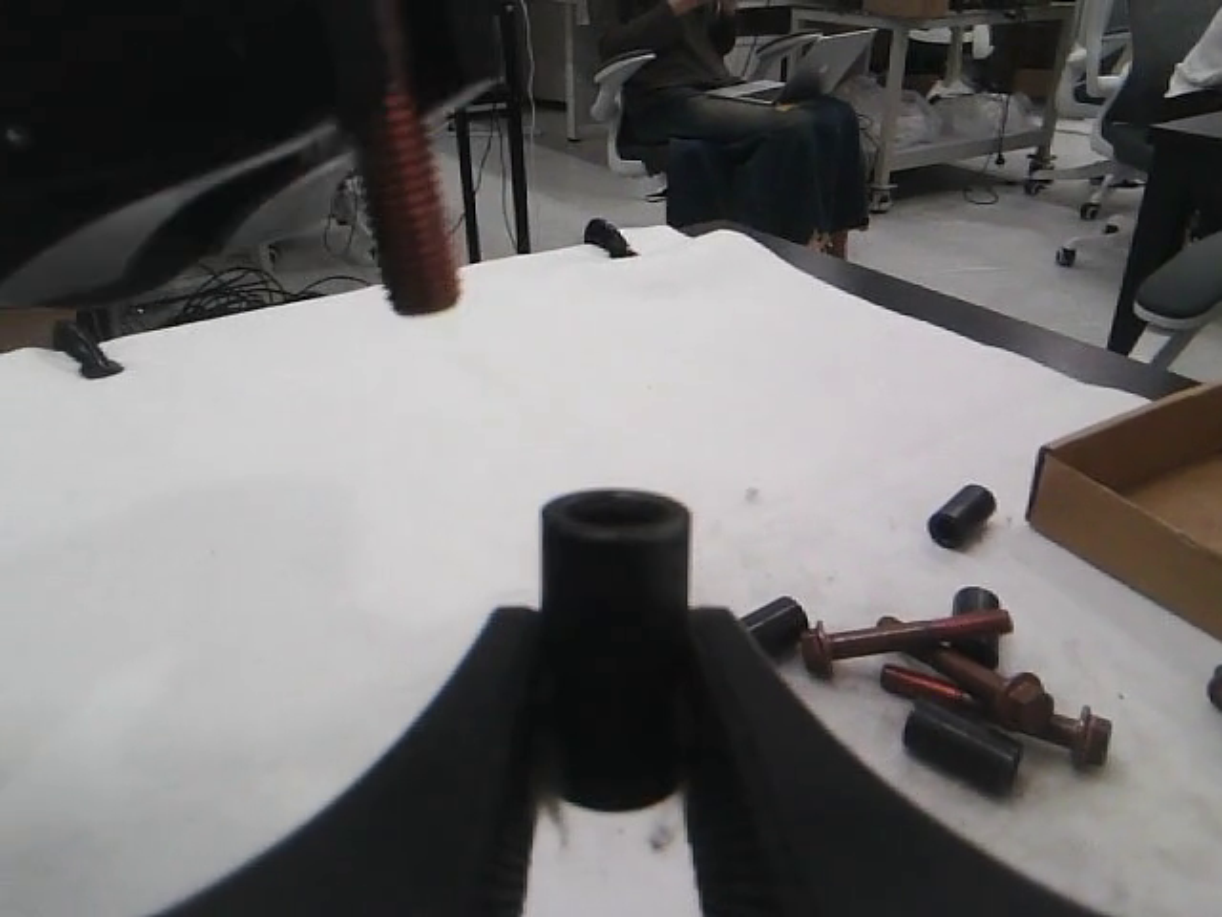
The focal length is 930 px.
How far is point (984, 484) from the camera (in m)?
0.466
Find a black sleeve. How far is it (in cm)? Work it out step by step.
Location: (611, 640)
Edge pixels: (614, 490), (614, 810)
Apparent span = 810 - 490 = 320 px
True span ≈ 3.7 cm
Depth = focal length × true span / apparent span = 930 × 3.7 / 320 = 10.8 cm
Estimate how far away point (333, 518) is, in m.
0.441
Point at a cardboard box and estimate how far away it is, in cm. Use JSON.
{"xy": [1127, 537], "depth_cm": 38.8}
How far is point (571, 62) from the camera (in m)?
3.979
